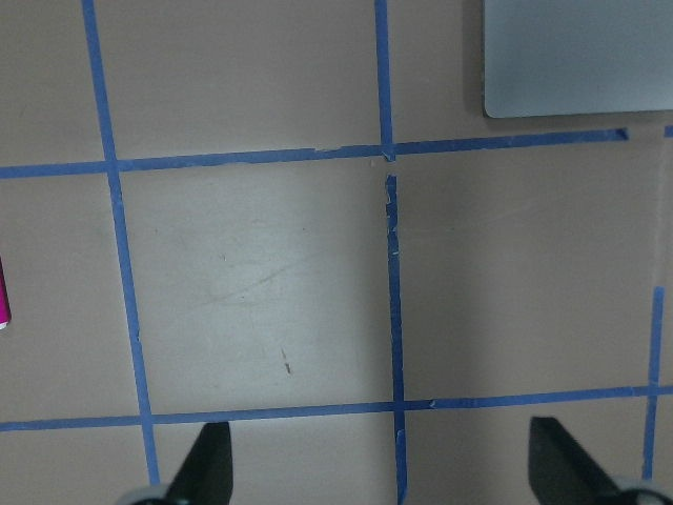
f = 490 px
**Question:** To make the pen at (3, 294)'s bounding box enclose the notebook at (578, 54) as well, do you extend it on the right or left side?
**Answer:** right

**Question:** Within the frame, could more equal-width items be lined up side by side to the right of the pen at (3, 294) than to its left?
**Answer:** yes

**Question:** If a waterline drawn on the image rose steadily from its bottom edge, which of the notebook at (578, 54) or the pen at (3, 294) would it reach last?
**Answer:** the notebook

